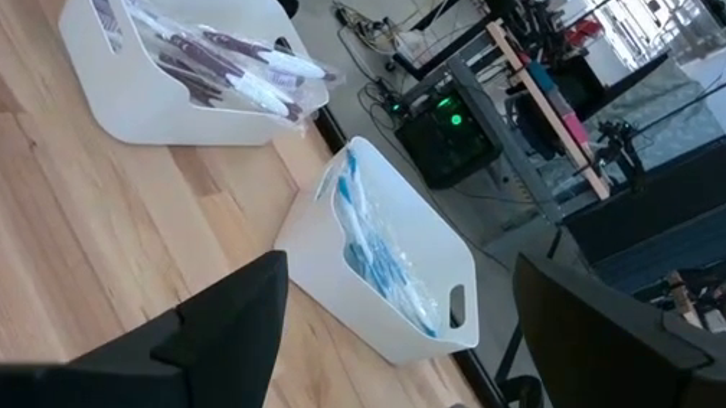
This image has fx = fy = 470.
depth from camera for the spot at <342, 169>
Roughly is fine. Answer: 16 in
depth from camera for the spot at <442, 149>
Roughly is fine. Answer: 122 in
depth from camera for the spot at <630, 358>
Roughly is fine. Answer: 3 in
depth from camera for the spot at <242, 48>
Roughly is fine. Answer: 16 in
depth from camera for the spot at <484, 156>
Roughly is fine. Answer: 119 in
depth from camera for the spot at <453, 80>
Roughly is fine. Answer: 126 in
